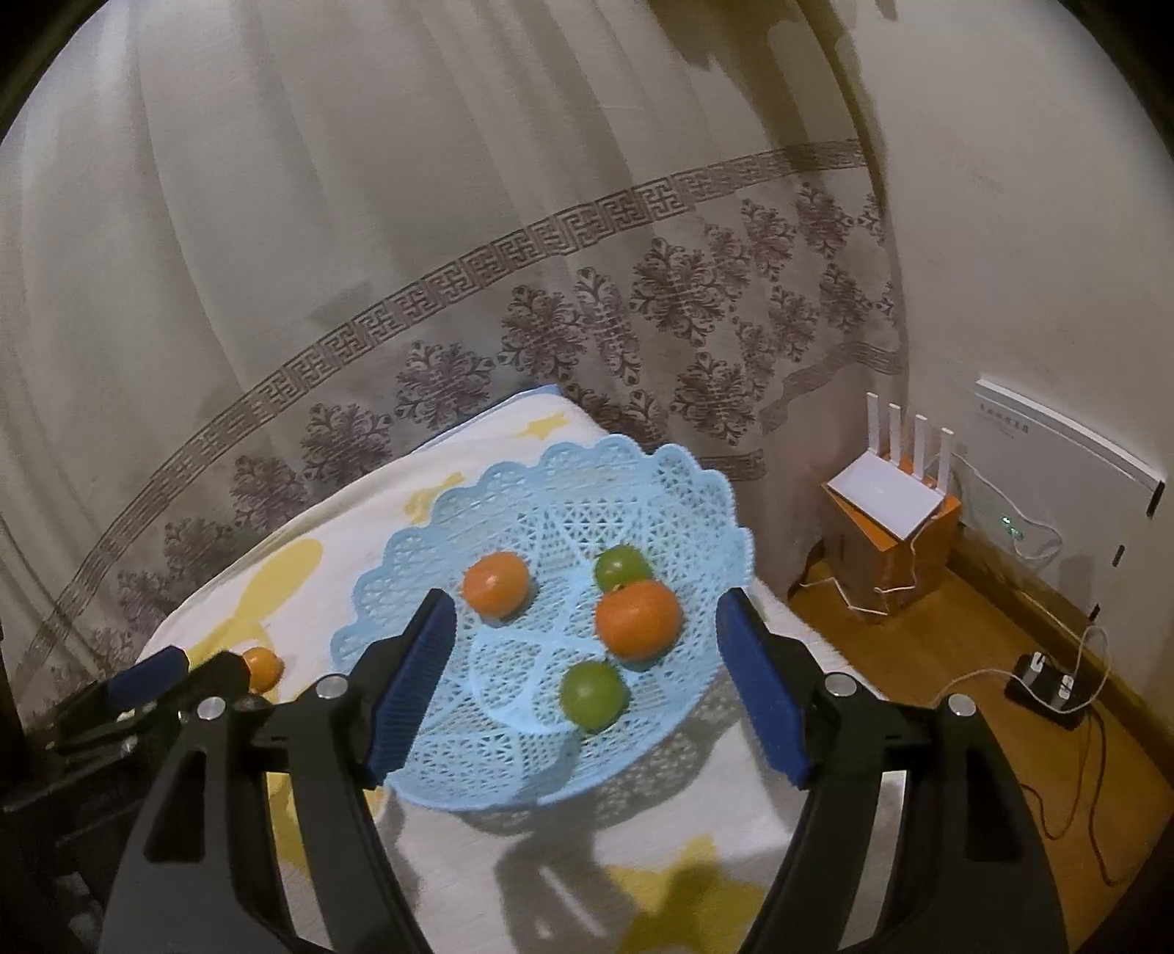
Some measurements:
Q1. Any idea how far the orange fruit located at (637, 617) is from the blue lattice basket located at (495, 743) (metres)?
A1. Roughly 0.090 m.

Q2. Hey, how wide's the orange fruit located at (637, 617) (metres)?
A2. Around 0.038 m across.

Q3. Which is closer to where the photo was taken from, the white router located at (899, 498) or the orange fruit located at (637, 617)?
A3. Going with the orange fruit.

